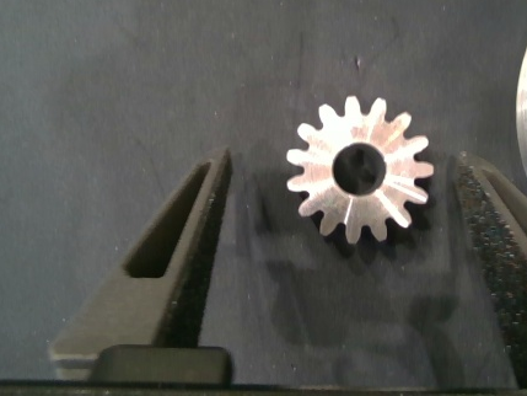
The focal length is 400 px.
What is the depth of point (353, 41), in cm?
13.8
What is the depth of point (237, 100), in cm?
13.9
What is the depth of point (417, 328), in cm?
13.7
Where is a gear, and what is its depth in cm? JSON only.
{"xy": [363, 169], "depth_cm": 13.4}
